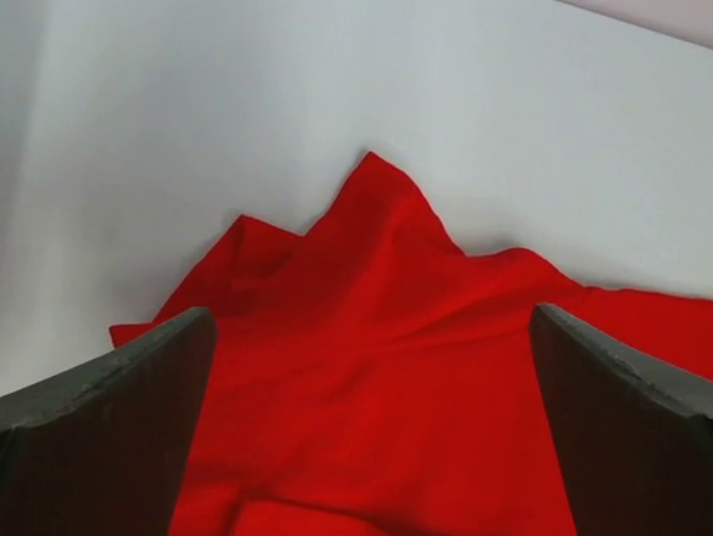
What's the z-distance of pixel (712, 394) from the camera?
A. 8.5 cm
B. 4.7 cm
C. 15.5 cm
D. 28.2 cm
A
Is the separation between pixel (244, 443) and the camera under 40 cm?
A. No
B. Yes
B
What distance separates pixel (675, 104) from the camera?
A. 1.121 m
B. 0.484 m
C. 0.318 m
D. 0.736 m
C
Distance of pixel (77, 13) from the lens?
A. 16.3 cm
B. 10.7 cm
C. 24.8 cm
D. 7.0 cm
C
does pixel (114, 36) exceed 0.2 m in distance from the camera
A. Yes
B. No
A
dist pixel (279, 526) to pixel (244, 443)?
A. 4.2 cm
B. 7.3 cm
A
